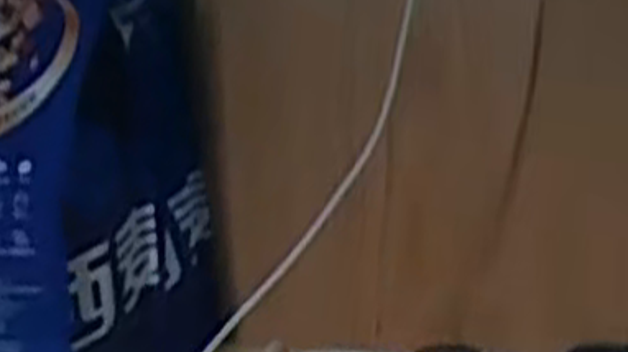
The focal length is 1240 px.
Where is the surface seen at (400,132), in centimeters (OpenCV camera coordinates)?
(4.6, -2.3, 66.0)

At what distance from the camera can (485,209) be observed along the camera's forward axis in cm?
69.8

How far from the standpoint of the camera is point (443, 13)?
2.416 feet

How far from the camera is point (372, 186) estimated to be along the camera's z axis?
2.346 ft

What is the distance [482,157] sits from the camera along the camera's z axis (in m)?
0.651

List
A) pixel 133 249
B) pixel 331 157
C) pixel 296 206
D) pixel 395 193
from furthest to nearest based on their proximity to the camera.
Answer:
1. pixel 296 206
2. pixel 331 157
3. pixel 395 193
4. pixel 133 249

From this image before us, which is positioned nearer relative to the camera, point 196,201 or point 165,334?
point 165,334

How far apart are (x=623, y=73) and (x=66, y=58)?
0.271 meters

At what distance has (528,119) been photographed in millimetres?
582

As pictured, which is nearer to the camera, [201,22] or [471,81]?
[471,81]

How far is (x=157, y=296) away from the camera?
0.675m

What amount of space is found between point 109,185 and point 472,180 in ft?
0.637

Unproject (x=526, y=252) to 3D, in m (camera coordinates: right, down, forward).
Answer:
(0.125, 0.045, 0.720)

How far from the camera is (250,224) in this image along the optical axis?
91.5 centimetres

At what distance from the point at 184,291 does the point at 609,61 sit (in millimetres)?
326

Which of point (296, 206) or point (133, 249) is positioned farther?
point (296, 206)

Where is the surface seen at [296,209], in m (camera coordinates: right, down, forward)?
(-0.012, 0.024, 0.869)

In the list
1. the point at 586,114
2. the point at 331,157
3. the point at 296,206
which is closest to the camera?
the point at 586,114

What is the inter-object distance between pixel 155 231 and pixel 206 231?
0.297 feet

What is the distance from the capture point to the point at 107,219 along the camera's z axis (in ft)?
2.053

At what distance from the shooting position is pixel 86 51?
0.609m

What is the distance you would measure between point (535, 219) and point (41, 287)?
0.268m

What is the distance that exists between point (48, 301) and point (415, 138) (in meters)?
0.207
